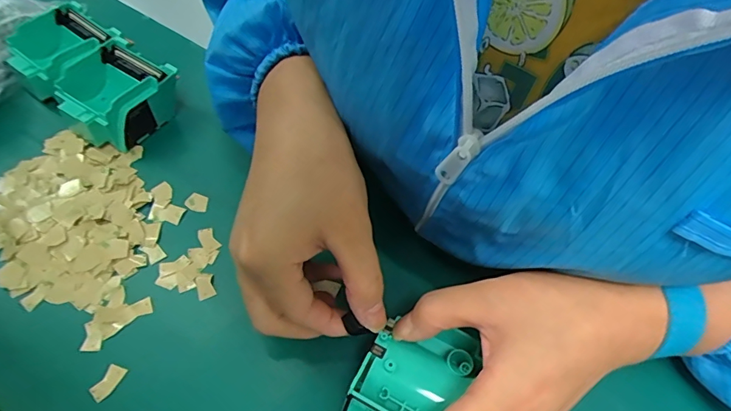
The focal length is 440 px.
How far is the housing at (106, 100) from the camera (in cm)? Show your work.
Opposite edges: (66, 62), (170, 120)
Actual size ≈ 9.8 cm
Size in the image = √((170 - 66)² + (120 - 62)²) = 119 px
Distance = focal length × actual size / size in the image = 440 × 9.8 / 119 = 36.2 cm
